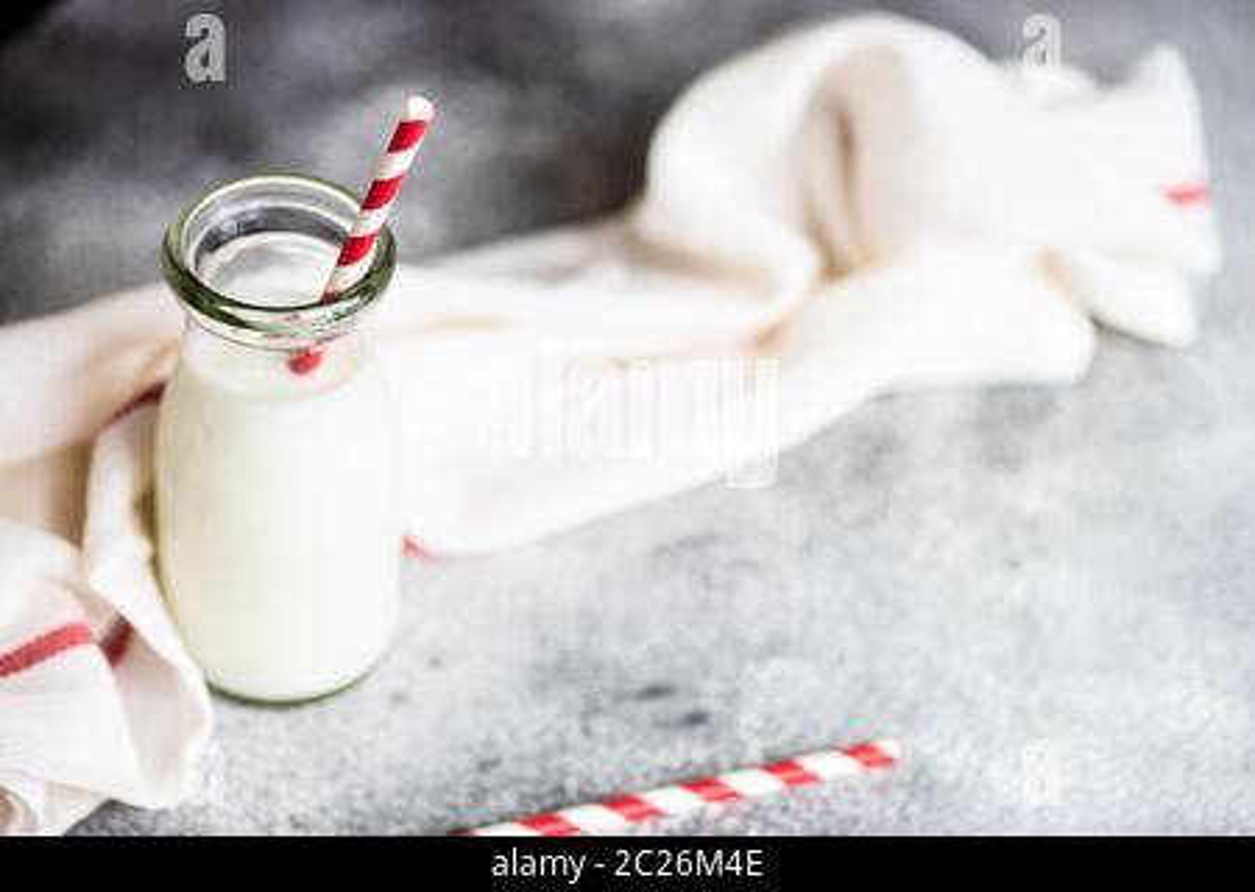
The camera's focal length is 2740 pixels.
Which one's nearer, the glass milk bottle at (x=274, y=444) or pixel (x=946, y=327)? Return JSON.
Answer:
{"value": "glass milk bottle at (x=274, y=444)"}
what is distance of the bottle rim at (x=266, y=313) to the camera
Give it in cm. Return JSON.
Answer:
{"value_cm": 65.3}
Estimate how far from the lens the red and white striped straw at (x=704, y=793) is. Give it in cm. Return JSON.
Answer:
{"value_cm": 73.5}
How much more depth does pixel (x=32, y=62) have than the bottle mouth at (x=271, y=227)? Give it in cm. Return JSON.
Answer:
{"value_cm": 22.3}
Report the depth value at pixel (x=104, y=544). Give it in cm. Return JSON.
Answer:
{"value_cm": 72.4}
